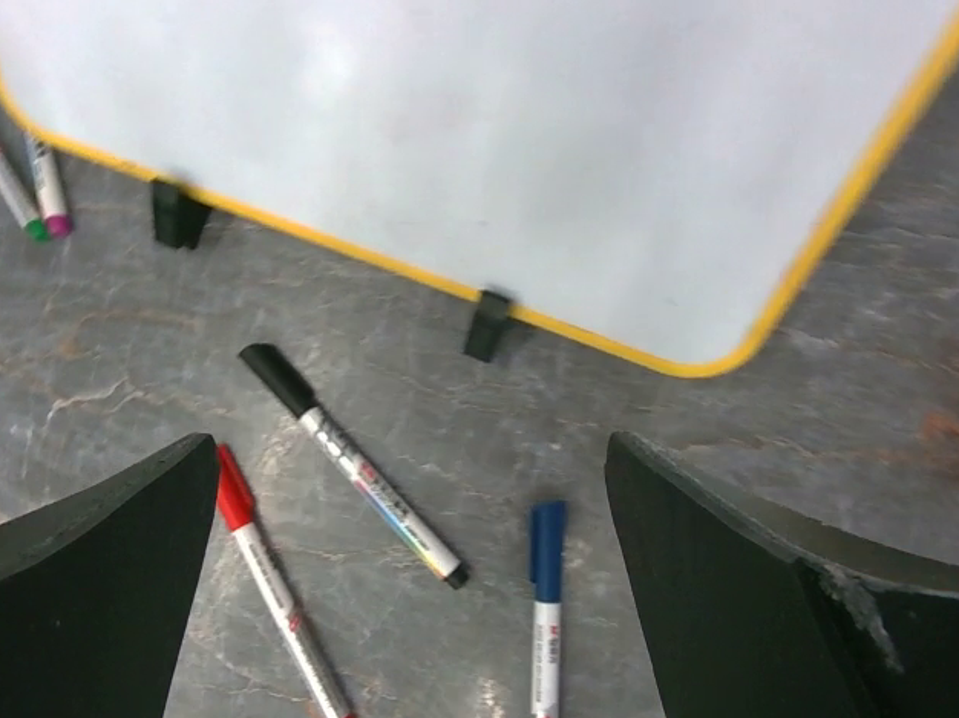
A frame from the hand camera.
Pushing the yellow strip leftward: does that bring it nearer the image centre? Format: JSON
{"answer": "yes"}

Which way, right or left, would I slide the gripper in a photo edit to move it away from the yellow strip? Format: JSON
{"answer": "left"}

